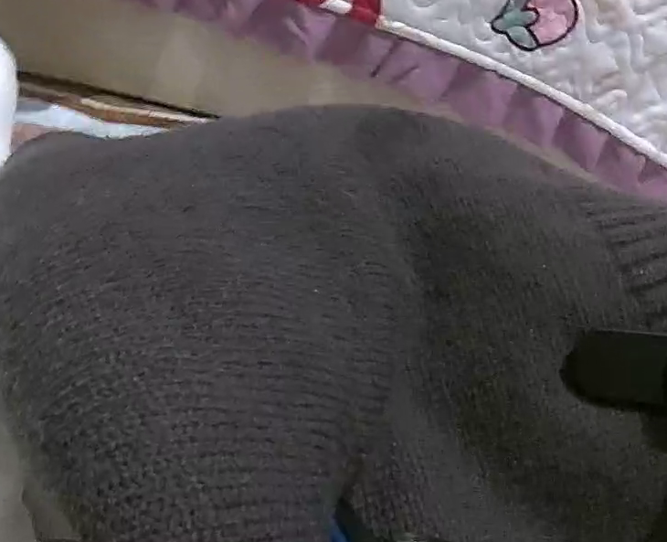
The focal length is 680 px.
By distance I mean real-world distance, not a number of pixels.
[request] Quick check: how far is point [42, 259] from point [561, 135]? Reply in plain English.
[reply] The Euclidean distance from point [42, 259] to point [561, 135] measures 582 millimetres.
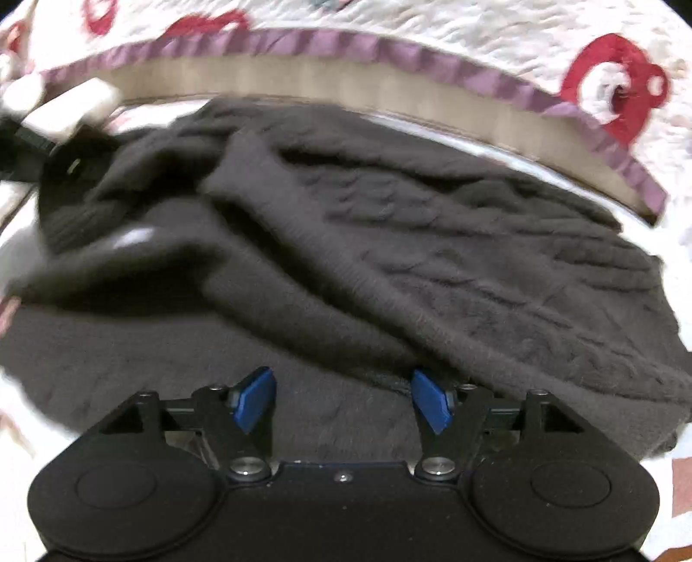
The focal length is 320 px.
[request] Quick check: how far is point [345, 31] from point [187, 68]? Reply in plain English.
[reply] The Euclidean distance from point [345, 31] to point [187, 68] measures 293 millimetres.
